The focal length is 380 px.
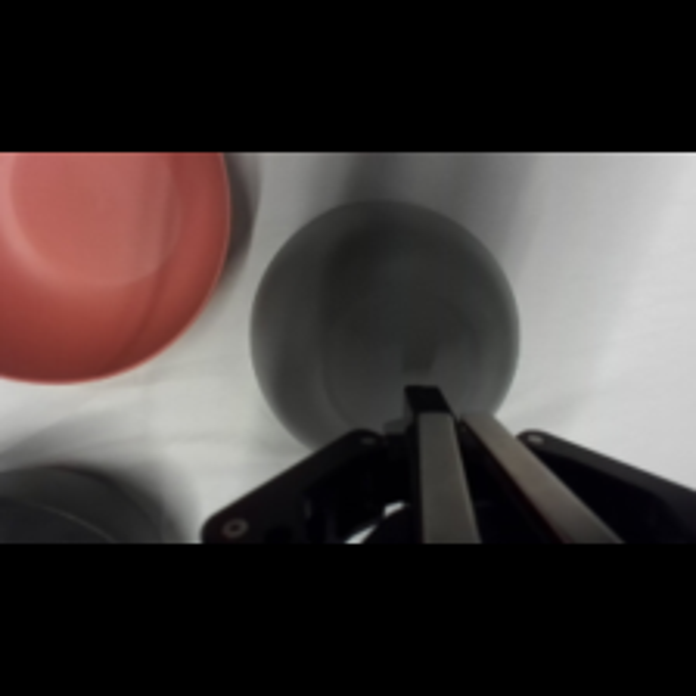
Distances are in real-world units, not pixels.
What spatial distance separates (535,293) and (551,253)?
0.091ft

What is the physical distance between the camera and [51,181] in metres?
0.21

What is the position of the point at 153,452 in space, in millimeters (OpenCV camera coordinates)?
(-132, 67, 254)

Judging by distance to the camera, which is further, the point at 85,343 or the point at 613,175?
the point at 613,175

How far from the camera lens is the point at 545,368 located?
0.27m

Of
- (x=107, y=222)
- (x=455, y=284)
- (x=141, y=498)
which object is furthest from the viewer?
(x=141, y=498)

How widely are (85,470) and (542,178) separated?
0.35m

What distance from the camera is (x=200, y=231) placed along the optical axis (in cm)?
20.7

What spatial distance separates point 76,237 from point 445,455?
236 millimetres

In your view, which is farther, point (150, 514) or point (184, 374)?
point (150, 514)

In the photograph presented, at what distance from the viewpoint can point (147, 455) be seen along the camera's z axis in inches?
9.98

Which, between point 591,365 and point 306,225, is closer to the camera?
point 306,225

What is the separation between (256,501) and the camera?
0.09 meters

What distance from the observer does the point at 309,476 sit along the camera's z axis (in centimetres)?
9.6

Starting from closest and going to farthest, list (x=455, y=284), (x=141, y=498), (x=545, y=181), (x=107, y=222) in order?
(x=455, y=284)
(x=107, y=222)
(x=545, y=181)
(x=141, y=498)

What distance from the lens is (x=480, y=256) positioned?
0.640 ft

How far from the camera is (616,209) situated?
0.25 metres

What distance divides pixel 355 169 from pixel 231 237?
0.09m

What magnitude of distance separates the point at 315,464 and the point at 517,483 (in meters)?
0.05

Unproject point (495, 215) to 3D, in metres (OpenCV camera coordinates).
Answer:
(0.094, -0.088, 0.240)

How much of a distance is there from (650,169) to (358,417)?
251mm

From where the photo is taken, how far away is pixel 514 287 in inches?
9.96

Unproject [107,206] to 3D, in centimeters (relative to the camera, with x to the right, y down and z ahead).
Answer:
(-13.8, -8.3, 21.3)
